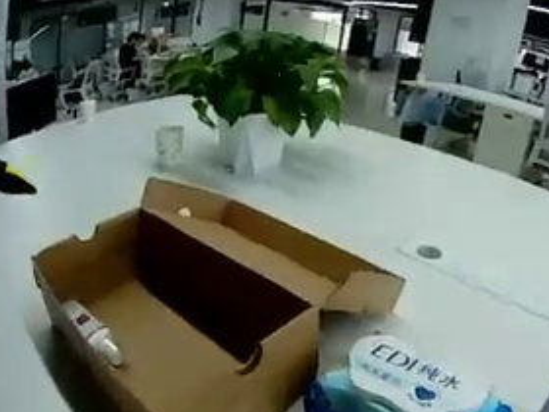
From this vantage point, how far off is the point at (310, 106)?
82.4 cm
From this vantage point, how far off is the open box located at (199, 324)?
42.6 cm
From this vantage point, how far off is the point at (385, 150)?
109.5 cm
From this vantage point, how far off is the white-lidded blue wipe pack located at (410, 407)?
23.6 cm
